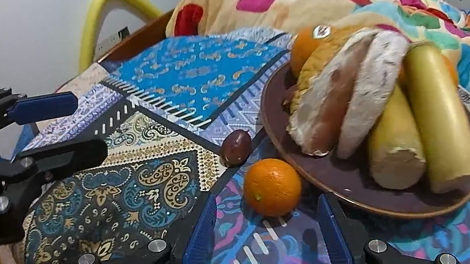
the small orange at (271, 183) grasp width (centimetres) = 3.2
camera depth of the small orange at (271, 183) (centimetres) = 12.7
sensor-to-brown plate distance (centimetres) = 14.6
